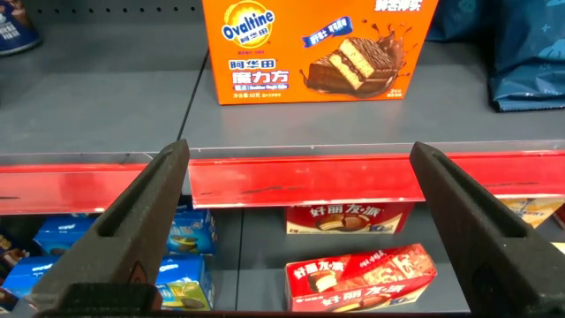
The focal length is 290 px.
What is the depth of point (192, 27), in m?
0.402
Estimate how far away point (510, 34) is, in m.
0.257
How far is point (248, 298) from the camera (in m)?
0.527
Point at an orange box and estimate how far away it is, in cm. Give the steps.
Location: (314, 49)
Opposite edges: (210, 52), (419, 52)
Span in pixels = 419 − 210 = 209 px
Actual span ≈ 16.7 cm
Distance from the camera = focal length × actual span / span in pixels = 290 × 16.7 / 209 = 23.2 cm
